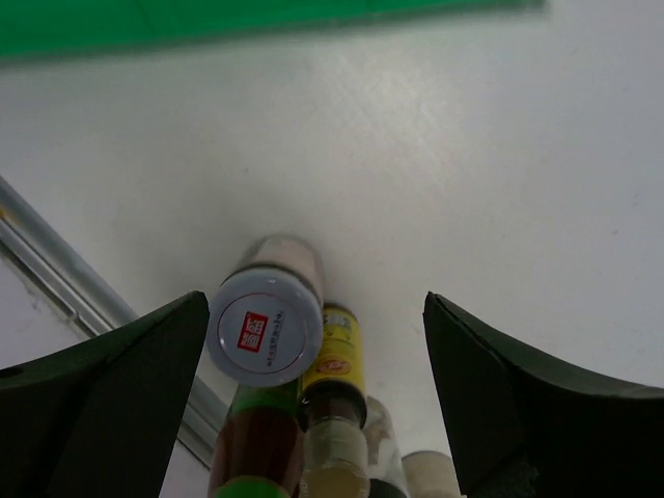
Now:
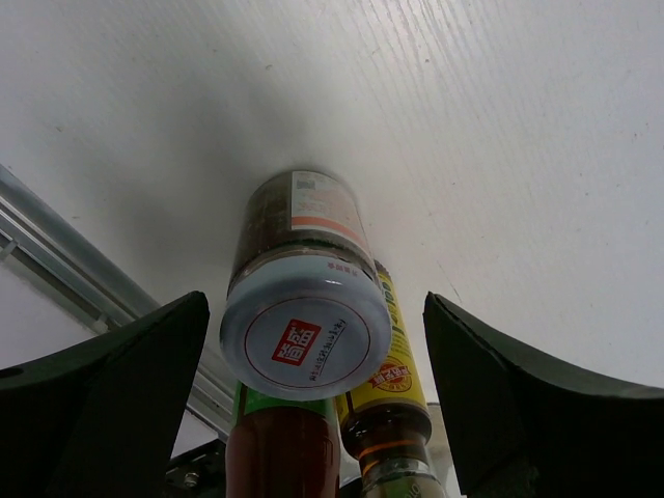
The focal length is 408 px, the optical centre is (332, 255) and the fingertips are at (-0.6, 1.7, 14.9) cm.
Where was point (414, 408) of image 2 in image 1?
[348, 384]
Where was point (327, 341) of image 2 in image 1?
[274, 330]
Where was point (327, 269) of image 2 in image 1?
[271, 274]
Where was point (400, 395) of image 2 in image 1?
[339, 376]
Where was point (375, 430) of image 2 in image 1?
[315, 398]
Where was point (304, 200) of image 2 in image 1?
[271, 249]
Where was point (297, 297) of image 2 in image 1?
[249, 293]
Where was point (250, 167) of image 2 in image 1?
[242, 234]
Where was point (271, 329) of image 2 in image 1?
[234, 321]
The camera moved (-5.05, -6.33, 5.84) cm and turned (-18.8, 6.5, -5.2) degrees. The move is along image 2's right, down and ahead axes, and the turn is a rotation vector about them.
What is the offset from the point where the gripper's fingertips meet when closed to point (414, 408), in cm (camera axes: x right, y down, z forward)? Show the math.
Match in image 1: (348, 384)
Lens distortion: small
With the camera's turn undone = (348, 384) rotated by (18.8, -6.5, 5.2) degrees = (296, 245)
Disparity in y = 245 − 408 = -163 px
Pixels from centre = 245 − 255 = -10 px
Depth = (focal length × move down − pixels from centre × move ahead) / disparity = (408 × (-6.33) − (-10) × 5.84) / (-163) = (-2582.64 − (-58.4)) / (-163) = -2524.24 / (-163) = 15.5 cm
Right of the camera = (x − centre x) × depth / focal length = (414 − 332) × 15.5 / 408 = 3.1 cm
Down from the camera = (y − centre y) × depth / focal length = (408 − 255) × 15.5 / 408 = 5.8 cm
Offset = (right, down, depth) − fingertips = (3.1, 5.8, 15.5) − (-0.6, 1.7, 14.9) = (3.7, 4.1, 0.6) cm
Between the fingers? no
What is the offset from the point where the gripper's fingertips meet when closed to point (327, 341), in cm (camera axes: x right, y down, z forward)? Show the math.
Match in image 1: (274, 330)
Lens distortion: small
With the camera's turn undone = (274, 330) rotated by (18.8, -6.5, 5.2) degrees = (225, 187)
Disparity in y = 187 − 341 = -154 px
Pixels from centre = 187 − 255 = -68 px
Depth = (focal length × move down − pixels from centre × move ahead) / disparity = (408 × (-6.33) − (-68) × 5.84) / (-154) = (-2582.64 − (-397.12)) / (-154) = -2185.52 / (-154) = 14.2 cm
Right of the camera = (x − centre x) × depth / focal length = (327 − 332) × 14.2 / 408 = -0.2 cm
Down from the camera = (y − centre y) × depth / focal length = (341 − 255) × 14.2 / 408 = 3.0 cm
Offset = (right, down, depth) − fingertips = (-0.2, 3.0, 14.2) − (-0.6, 1.7, 14.9) = (0.4, 1.3, -0.7) cm
Between the fingers? yes
